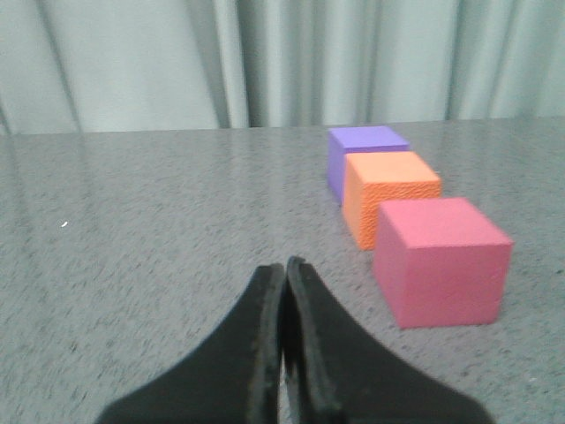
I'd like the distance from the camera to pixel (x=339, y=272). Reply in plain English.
Looks like 317 mm.
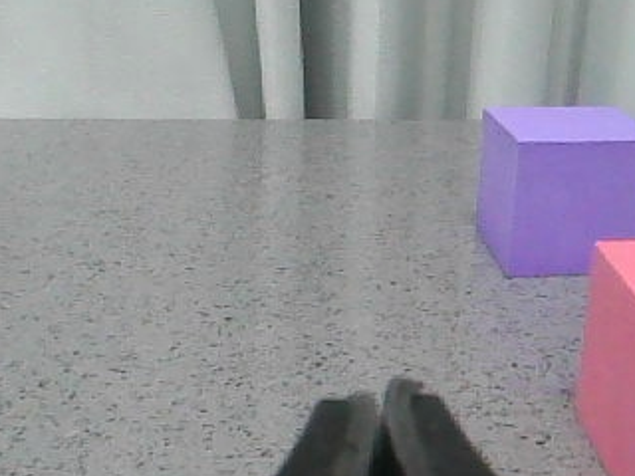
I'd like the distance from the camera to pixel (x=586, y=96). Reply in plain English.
Looks like 702 mm.
